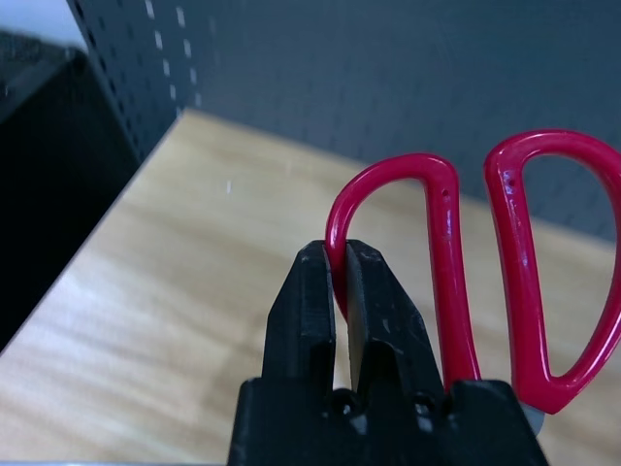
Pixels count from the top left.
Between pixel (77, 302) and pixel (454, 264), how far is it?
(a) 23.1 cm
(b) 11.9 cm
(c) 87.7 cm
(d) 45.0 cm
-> (a) 23.1 cm
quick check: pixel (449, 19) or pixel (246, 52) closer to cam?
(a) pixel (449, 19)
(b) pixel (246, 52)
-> (a) pixel (449, 19)
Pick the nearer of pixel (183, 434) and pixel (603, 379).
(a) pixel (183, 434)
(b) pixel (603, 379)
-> (a) pixel (183, 434)
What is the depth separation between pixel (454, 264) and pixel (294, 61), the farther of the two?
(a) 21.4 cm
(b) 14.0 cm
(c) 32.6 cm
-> (b) 14.0 cm
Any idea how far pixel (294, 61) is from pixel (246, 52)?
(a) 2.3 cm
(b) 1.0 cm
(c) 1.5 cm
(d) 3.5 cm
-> (d) 3.5 cm
